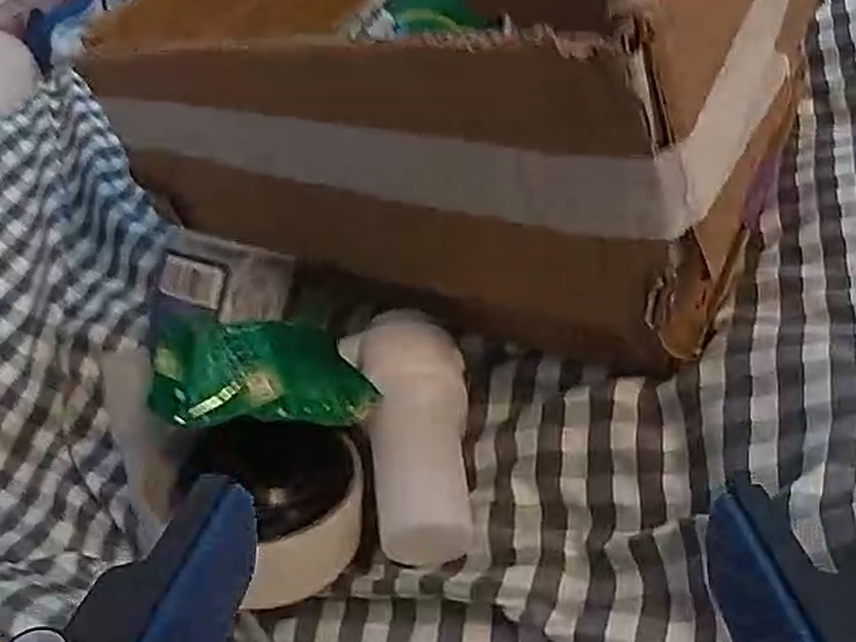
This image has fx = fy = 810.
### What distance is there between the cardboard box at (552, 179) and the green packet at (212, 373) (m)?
It comes to 0.140 m.

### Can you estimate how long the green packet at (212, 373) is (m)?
It comes to about 0.080 m.

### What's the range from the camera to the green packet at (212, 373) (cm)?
I'd say 27.8 cm.

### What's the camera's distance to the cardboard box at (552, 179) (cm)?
About 23.8 cm from the camera.

